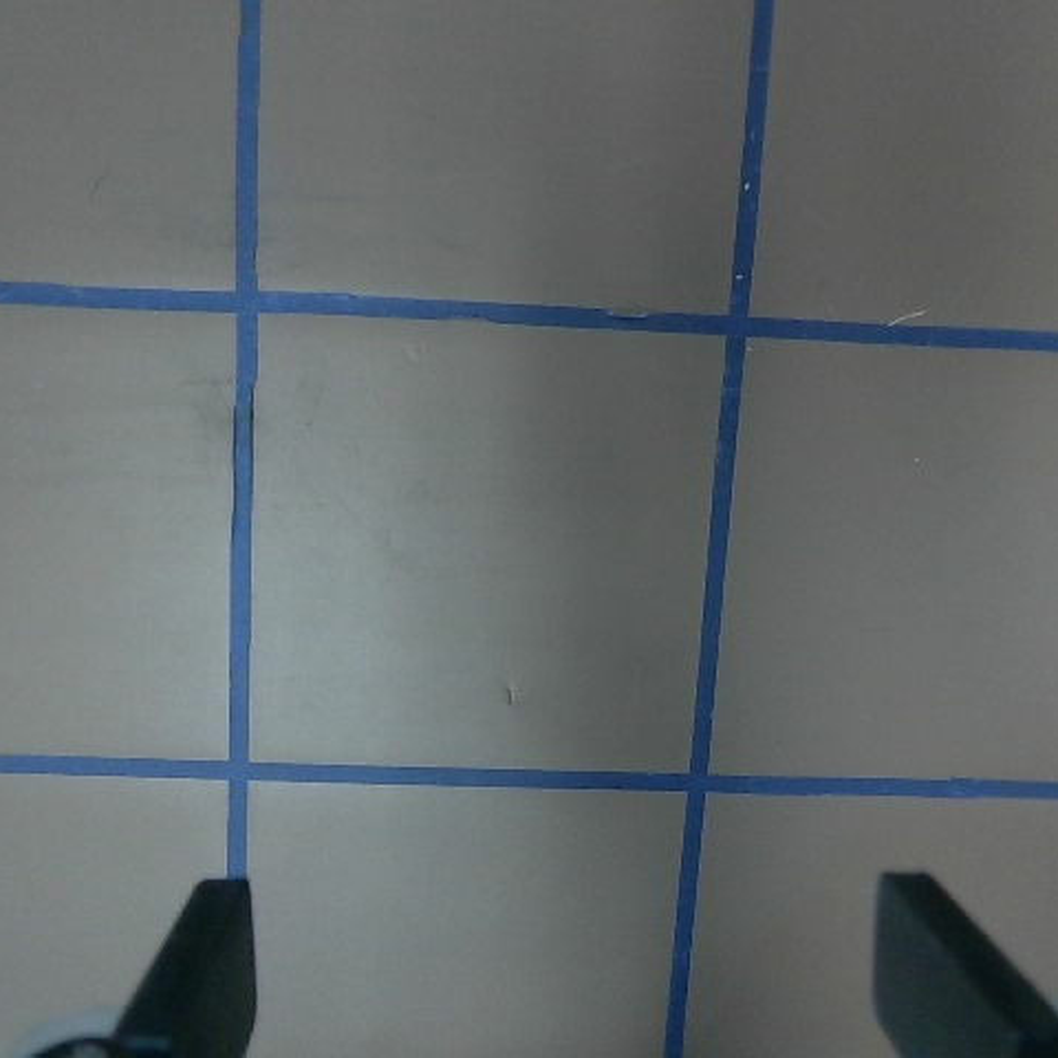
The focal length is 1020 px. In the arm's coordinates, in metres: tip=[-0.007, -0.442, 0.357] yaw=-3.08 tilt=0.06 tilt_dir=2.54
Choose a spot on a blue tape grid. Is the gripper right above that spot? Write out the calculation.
Blue tape grid: at (247, 303)
Where the gripper would land: (471, 547)
Error right in the image ≈ -0.108 m
Error up in the image ≈ 0.121 m
Image right, in the arm's axes = (cos(yaw), sin(yaw)) = (cos(-3.08), sin(-3.08)) = (-0.998, -0.062)
Image up, in the arm's axes = (-sin(yaw), cos(yaw)) = (0.062, -0.998)
Move = error right * image right + error up * image up = -0.108 * (-0.998, -0.062) + 0.121 * (0.062, -0.998) = (0.115, -0.114) m
Goal = tip + move = (-0.007, -0.442) + (0.115, -0.114) = (0.108, -0.556) m
Length of the move = sqrt(0.115^2 + (-0.114)^2) = 0.162 m
Lined up (within 0.02 m)? 0.162 >= 0.02, so no
